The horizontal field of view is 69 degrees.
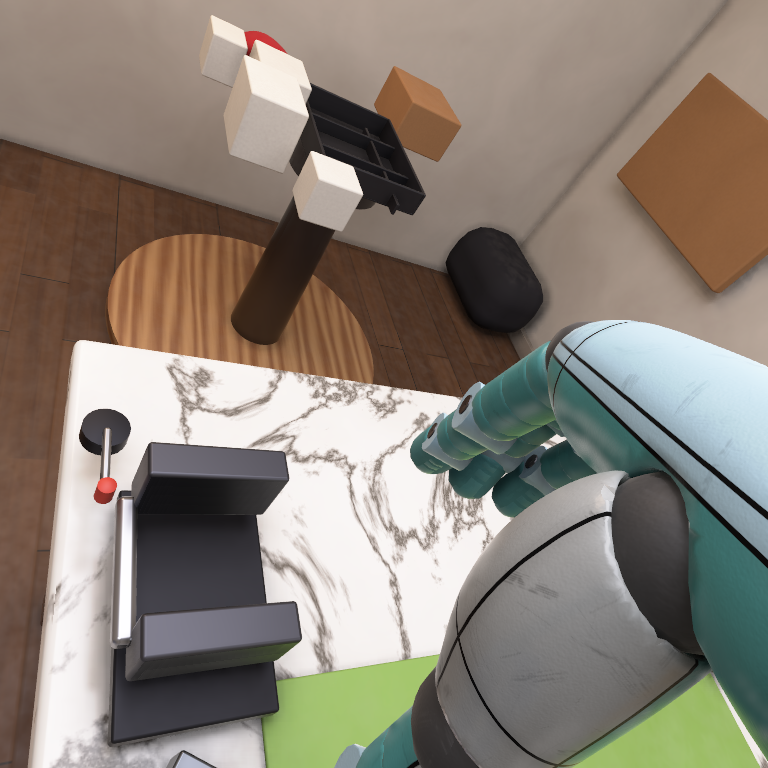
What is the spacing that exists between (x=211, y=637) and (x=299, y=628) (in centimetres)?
7.5

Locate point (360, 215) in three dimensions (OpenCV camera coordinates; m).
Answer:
(-0.104, -0.745, 2.471)

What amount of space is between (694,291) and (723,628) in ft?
7.58

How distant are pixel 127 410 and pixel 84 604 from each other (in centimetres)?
22.1

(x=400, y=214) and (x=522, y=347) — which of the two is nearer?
(x=400, y=214)

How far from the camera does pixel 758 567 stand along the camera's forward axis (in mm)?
63

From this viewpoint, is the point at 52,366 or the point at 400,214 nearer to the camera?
the point at 52,366

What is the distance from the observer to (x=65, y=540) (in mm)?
528

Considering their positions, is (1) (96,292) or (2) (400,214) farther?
(2) (400,214)

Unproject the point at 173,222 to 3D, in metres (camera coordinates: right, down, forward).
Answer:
(-0.772, -0.592, 2.050)

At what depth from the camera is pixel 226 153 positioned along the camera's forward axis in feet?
6.89

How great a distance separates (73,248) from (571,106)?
195.8 cm

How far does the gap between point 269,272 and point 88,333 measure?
53.3 cm

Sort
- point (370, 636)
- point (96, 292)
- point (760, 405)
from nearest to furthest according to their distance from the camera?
1. point (760, 405)
2. point (370, 636)
3. point (96, 292)

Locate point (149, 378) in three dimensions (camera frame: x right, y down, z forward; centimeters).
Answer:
(-28.8, -0.7, 68.7)

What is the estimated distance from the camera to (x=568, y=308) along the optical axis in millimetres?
2542

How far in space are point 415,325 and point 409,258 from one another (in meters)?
0.47

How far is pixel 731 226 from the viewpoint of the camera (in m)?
1.89

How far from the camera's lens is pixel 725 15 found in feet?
6.88

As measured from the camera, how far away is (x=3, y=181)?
175.9 cm

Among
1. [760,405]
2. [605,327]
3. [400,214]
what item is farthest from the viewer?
[400,214]

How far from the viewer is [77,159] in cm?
198.5

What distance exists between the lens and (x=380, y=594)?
663mm
